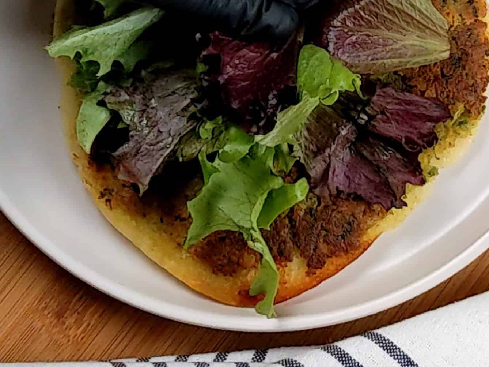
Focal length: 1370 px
[request] Work out how far the purple lettuce leaf at [361, 154] is from the camera's viewpoint. (Unit: centimetres)
[reply] 50.8 cm.
[request] I'd like the distance from the camera to the spot at [421, 13]. (Unit: centimetres)
[reply] 49.8 cm.
[request] the depth at the green lettuce leaf at [244, 211], in centimetres?
[reply] 48.8 cm.
